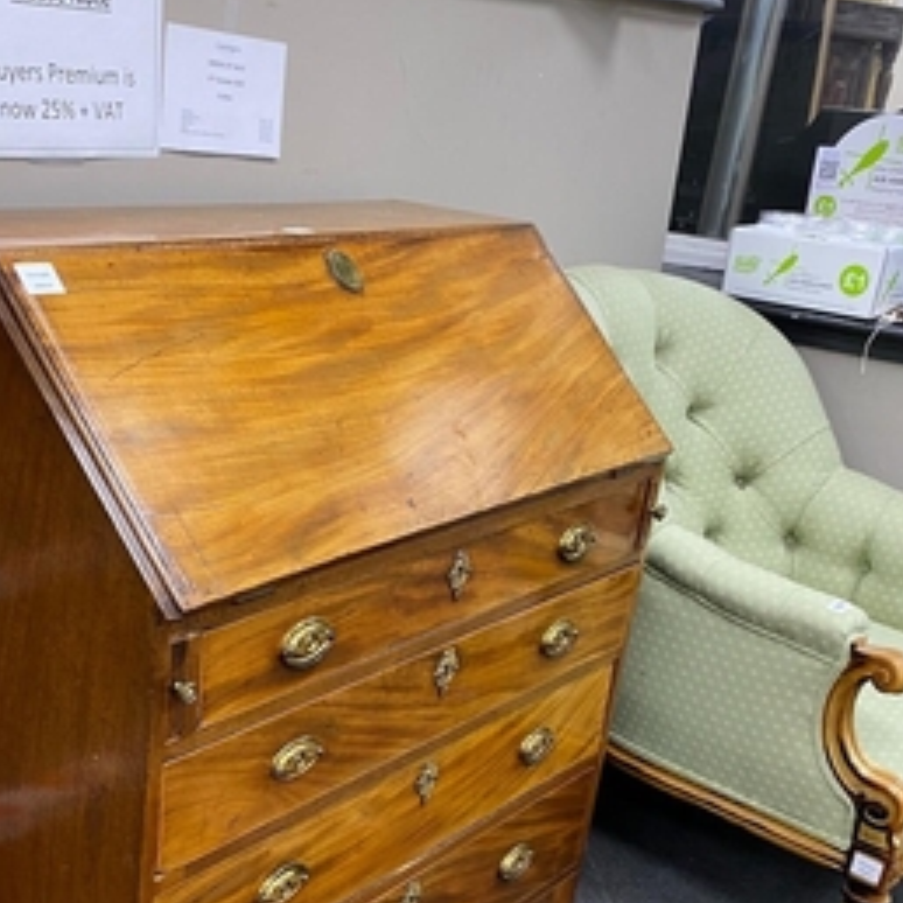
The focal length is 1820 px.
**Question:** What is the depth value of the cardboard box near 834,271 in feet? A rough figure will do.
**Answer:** 10

